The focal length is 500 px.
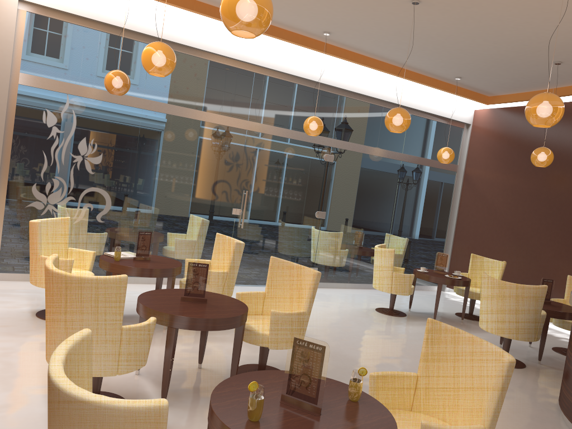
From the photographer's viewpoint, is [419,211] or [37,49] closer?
[37,49]

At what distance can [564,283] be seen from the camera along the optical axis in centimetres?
815

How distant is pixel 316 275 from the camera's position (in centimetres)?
418

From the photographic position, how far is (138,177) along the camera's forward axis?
7.04 metres

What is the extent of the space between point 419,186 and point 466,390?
23.9 ft

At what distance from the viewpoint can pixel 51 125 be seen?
6421mm

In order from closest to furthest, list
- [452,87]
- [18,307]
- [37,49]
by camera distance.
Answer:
[18,307] → [37,49] → [452,87]

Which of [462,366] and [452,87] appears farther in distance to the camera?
[452,87]

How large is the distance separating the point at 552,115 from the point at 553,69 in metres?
4.09

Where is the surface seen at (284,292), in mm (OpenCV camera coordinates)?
(-19, 738, 4692)

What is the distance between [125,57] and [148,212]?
217 cm

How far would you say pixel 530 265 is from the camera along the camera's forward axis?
344 inches

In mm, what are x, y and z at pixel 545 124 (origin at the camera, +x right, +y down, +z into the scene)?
(2154, -749, 4113)

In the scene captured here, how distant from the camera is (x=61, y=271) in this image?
3.04 m

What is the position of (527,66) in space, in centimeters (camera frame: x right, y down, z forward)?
(364, -223, 748)

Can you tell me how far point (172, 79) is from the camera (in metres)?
7.12

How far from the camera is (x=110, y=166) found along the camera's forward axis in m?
6.84

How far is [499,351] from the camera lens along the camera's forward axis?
2645 millimetres

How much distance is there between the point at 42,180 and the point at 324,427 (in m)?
5.60

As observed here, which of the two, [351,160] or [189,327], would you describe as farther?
[351,160]

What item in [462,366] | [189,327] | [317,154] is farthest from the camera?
[317,154]

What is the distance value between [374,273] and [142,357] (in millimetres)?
4880

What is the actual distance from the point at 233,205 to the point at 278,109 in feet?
5.66
